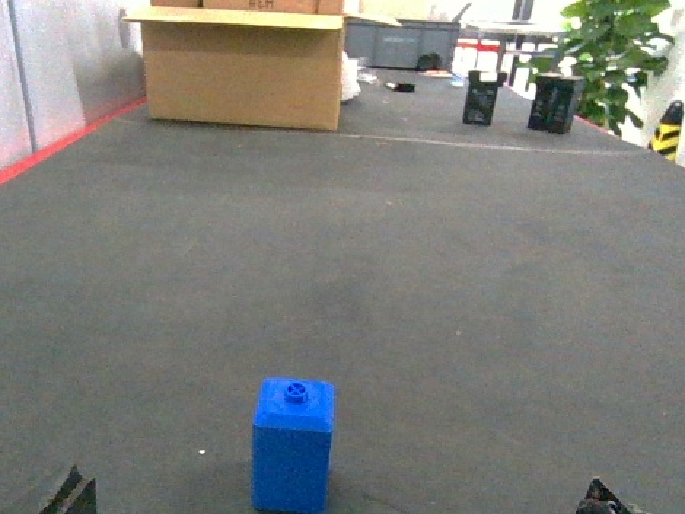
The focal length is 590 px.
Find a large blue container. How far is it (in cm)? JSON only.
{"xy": [293, 422], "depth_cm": 32.6}
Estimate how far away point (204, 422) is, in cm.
43.0
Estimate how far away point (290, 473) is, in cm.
34.2
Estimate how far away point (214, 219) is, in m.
0.817
